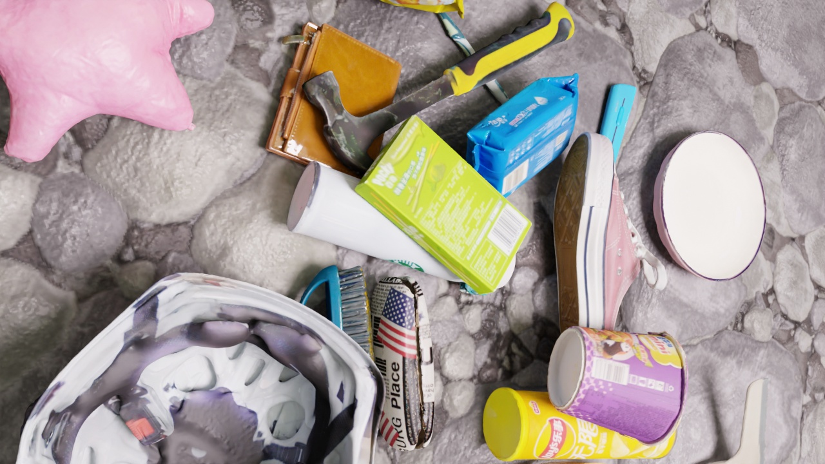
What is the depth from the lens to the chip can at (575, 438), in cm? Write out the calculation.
Opposite edges: (482, 431), (675, 431)
Real size parallel to the image plane ≈ 20.9 cm
Size in pixels = 675 − 482 = 193 px
Focal length ≈ 590 px
Distance from the camera = focal length × real size / size in pixels = 590 × 20.9 / 193 = 63.9 cm
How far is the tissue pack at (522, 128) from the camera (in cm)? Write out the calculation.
Opposite edges: (467, 162), (578, 76)
Real size parallel to the image plane ≈ 14.6 cm
Size in pixels = √((578 − 467)² + (162 − 76)²) = 140 px
Distance from the camera = focal length × real size / size in pixels = 590 × 14.6 / 140 = 61.5 cm
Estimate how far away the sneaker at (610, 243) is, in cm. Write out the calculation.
Opposite edges: (598, 133), (612, 329)
Real size parallel to the image plane ≈ 21.5 cm
Size in pixels = √((612 − 598)² + (329 − 133)²) = 196 px
Distance from the camera = focal length × real size / size in pixels = 590 × 21.5 / 196 = 64.7 cm
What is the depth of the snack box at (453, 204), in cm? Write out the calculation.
Opposite edges: (375, 159), (511, 274)
Real size parallel to the image plane ≈ 16.1 cm
Size in pixels = √((511 − 375)² + (274 − 159)²) = 178 px
Distance from the camera = focal length × real size / size in pixels = 590 × 16.1 / 178 = 53.4 cm
